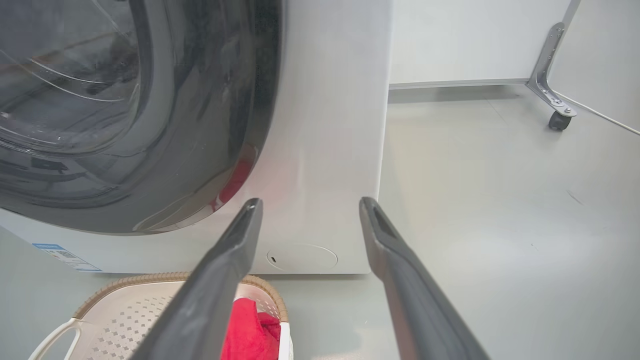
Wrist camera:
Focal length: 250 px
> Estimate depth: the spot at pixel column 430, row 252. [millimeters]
Close to 488 mm.
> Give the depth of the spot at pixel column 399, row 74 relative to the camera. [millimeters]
About 847 mm.
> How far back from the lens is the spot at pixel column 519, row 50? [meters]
Its depth is about 0.743 m.
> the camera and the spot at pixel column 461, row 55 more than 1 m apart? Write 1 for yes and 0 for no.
0
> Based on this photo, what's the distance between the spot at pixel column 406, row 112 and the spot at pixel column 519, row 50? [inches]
Approximately 14.6 in.
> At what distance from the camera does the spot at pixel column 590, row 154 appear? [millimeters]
Looks like 631 mm.
